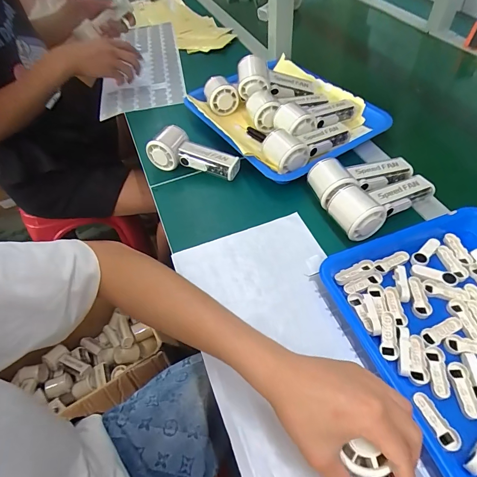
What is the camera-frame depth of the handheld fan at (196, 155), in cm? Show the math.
Edges: (152, 139), (233, 180)
Real span across the line of sight ≈ 15.2 cm
Span in pixels = √((233 − 152)² + (180 − 139)²) = 91 px
Focal length ≈ 330 px
Depth = focal length × real span ÷ span in pixels = 330 × 15.2 ÷ 91 = 55.1 cm
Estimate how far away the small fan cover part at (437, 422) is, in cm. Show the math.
Edges: (416, 392), (457, 451)
Real span across the line of sight ≈ 6.8 cm
Span in pixels = √((457 − 416)² + (451 − 392)²) = 72 px
Depth = focal length × real span ÷ span in pixels = 330 × 6.8 ÷ 72 = 31.2 cm
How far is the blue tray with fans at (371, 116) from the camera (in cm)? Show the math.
Edges: (186, 107), (393, 124)
Real span across the line of sight ≈ 37.6 cm
Span in pixels = √((393 − 186)² + (124 − 107)²) = 208 px
Depth = focal length × real span ÷ span in pixels = 330 × 37.6 ÷ 208 = 59.7 cm
